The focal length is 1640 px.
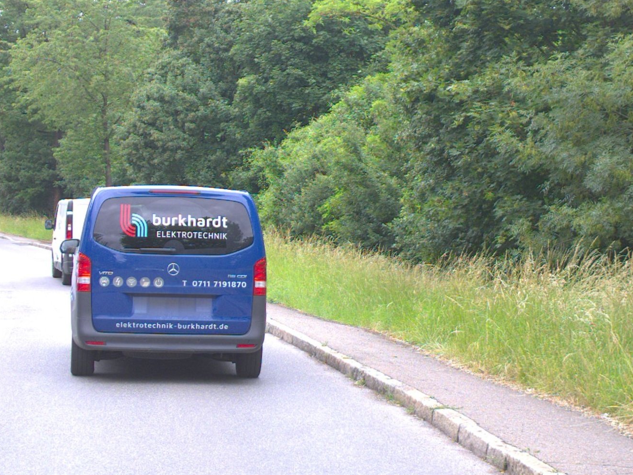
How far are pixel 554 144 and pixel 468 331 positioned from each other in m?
9.64

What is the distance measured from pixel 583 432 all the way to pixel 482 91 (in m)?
14.8

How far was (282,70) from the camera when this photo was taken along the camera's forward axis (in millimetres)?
58463

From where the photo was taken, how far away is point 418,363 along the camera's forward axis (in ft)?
59.1

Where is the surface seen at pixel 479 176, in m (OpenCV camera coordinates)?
(2.77, -1.02, 28.02)

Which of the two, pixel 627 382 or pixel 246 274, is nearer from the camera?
pixel 627 382

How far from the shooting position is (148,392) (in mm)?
14780

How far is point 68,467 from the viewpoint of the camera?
10343 mm

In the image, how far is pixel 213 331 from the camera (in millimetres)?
14845

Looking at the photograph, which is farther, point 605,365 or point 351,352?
point 351,352

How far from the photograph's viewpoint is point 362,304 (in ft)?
98.0

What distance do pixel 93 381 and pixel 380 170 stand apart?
76.0ft

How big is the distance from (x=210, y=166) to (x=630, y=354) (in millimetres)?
48123

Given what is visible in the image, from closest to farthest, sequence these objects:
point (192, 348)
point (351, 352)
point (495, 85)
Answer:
point (192, 348) → point (351, 352) → point (495, 85)

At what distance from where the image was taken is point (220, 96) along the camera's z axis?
61021 mm

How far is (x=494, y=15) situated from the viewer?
2683 centimetres

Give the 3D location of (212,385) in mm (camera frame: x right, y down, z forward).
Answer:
(-984, 1395, 15533)

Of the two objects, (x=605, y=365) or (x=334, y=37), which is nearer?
(x=605, y=365)

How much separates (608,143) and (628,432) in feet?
46.2

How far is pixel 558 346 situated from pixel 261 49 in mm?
45562

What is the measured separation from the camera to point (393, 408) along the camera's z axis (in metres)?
14.2

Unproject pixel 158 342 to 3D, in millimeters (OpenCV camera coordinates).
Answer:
(-1422, 937, 14727)

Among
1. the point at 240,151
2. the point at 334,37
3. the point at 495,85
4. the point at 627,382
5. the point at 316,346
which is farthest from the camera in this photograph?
the point at 240,151
